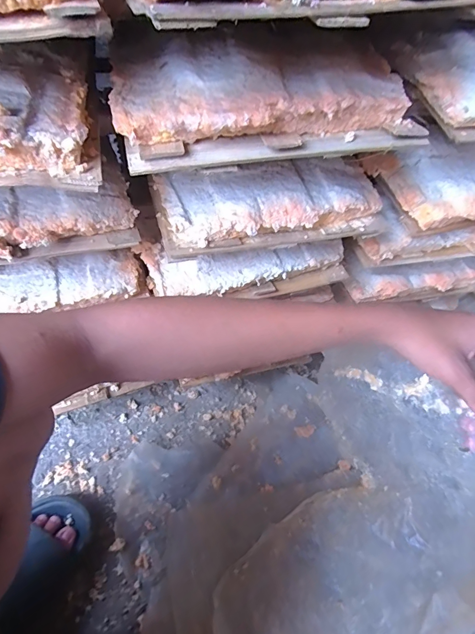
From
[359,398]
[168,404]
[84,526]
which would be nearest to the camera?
[359,398]

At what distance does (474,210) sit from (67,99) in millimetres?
379

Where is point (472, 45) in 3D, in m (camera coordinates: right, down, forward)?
(0.199, -0.229, 0.307)

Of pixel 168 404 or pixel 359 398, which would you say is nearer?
pixel 359 398

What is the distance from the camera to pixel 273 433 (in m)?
0.590

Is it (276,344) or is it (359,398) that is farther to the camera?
(359,398)

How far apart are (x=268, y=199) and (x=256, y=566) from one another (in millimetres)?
477

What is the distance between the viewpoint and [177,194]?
0.336 metres

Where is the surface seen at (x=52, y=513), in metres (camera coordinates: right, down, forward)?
(-0.259, 0.275, 0.509)

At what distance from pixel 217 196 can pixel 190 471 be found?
0.431 metres

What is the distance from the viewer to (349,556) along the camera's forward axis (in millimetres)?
485

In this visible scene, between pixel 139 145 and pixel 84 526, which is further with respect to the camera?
pixel 84 526

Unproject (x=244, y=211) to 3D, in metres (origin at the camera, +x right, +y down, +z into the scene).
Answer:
(0.006, -0.092, 0.317)

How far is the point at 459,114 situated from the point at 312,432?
45.6cm

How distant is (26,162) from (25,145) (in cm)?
1.4

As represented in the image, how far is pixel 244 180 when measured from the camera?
0.345 metres

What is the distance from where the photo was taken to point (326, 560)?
50.6 cm

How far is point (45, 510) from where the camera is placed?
0.508 m

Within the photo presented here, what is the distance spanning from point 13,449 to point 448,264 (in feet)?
1.804

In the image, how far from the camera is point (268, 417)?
23.57 inches

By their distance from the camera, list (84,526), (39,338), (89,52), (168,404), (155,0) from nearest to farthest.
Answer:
(155,0) → (39,338) → (89,52) → (84,526) → (168,404)

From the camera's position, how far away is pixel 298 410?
1.979ft

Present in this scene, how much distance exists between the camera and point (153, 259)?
0.380 metres
